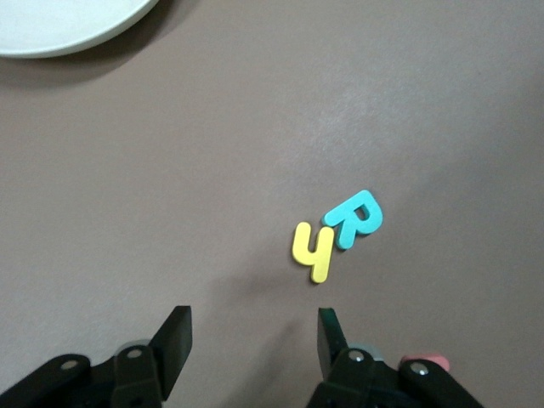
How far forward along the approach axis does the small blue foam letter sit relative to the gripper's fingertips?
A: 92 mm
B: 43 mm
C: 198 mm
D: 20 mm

B

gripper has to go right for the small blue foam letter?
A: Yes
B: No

A

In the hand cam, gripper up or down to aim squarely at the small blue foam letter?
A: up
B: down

A

